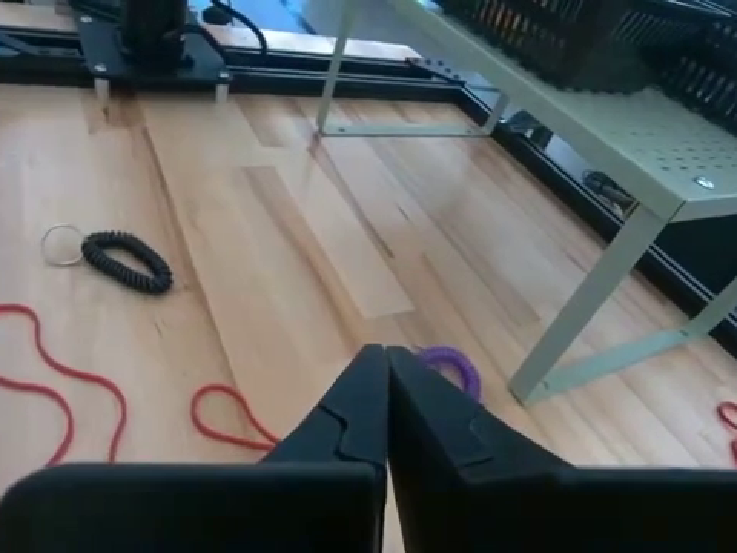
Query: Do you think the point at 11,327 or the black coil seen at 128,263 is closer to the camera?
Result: Should be the point at 11,327.
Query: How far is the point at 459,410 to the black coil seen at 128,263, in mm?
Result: About 276 millimeters apart.
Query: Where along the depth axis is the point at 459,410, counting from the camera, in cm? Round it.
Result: That's 7 centimeters.
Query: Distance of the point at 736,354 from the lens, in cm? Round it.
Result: It's 41 centimeters away.
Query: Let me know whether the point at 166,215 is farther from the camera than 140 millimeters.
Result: Yes.
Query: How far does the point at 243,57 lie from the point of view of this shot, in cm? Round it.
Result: The point at 243,57 sits about 52 centimeters away.
